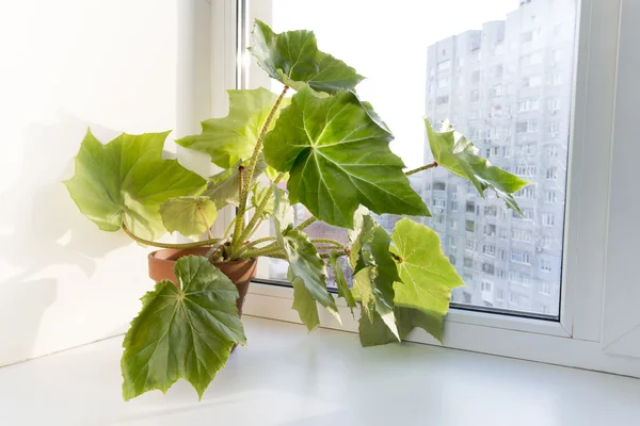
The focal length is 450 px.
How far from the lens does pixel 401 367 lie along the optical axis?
80 centimetres

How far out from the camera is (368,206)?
62cm

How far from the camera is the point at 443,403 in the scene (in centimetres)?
68

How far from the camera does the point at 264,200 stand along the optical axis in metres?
0.76

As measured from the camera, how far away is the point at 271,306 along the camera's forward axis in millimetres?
1073

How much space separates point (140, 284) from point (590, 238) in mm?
880

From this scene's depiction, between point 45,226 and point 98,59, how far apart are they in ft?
1.07

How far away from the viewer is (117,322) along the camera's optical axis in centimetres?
92

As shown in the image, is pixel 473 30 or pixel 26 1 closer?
pixel 26 1

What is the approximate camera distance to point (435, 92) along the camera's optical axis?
944 mm

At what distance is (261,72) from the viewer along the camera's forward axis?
1121 mm

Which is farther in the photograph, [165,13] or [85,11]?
[165,13]

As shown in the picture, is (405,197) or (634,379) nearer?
(405,197)

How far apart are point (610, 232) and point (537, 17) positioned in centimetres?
42

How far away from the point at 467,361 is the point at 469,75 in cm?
56

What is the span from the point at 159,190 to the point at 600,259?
0.81 metres

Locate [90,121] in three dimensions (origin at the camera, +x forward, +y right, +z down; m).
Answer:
(0.84, -0.43, -0.17)

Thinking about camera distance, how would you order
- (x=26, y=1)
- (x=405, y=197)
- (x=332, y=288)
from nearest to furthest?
(x=405, y=197) < (x=26, y=1) < (x=332, y=288)

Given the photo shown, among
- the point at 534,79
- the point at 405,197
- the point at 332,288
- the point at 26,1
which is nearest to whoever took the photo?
the point at 405,197

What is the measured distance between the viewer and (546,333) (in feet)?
2.72

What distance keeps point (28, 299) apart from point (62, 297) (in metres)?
0.06

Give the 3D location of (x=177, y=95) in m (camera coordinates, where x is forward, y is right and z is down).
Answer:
(1.04, -0.33, -0.27)

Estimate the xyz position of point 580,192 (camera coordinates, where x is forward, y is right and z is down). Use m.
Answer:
(0.79, 0.46, -0.04)
